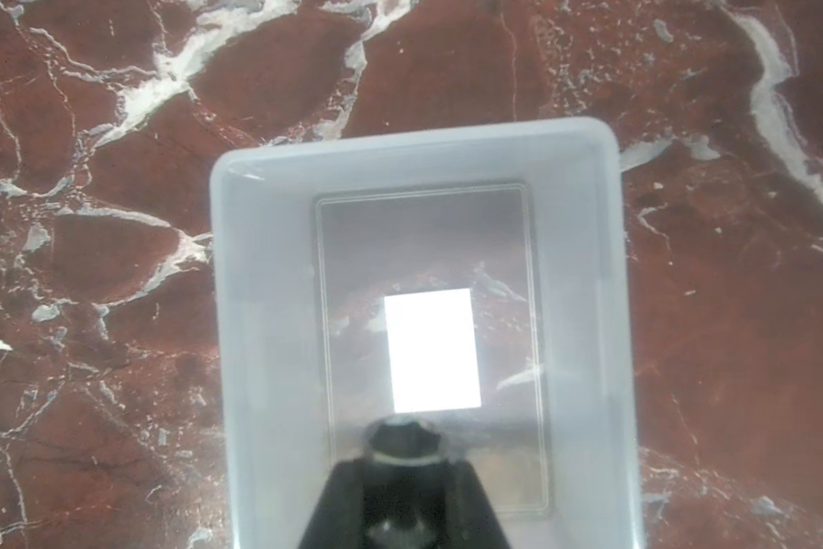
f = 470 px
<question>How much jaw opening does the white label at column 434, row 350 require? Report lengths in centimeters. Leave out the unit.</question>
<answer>4</answer>
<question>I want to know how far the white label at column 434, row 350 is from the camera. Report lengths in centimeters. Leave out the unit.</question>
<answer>19</answer>
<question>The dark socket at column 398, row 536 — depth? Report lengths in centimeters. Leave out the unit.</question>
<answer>7</answer>
